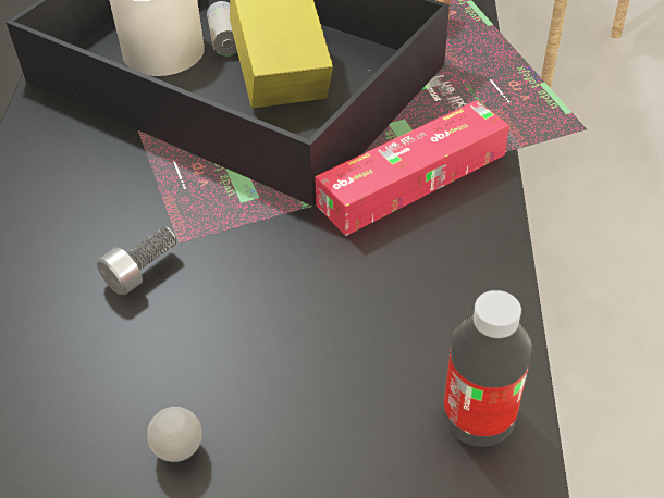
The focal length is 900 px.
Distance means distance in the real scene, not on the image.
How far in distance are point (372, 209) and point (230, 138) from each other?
0.153 meters

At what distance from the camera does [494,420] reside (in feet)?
2.110

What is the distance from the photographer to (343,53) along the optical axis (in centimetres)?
101.0

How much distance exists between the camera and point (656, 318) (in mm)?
1757

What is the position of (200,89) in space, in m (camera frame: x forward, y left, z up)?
(0.972, 0.141, 0.171)

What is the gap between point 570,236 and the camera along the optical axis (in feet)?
6.274

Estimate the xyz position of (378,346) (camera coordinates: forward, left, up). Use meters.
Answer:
(0.735, -0.038, -0.079)

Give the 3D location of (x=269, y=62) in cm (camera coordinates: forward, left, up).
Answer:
(89.9, 6.2, 18.5)

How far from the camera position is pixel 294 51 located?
2.982 ft

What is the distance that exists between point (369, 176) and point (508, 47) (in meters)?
0.303

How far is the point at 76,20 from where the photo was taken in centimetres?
101.8

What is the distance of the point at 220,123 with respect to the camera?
2.776 ft

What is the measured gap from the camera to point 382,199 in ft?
2.686

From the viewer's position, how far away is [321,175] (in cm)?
82.0

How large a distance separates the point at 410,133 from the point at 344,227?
11.9cm
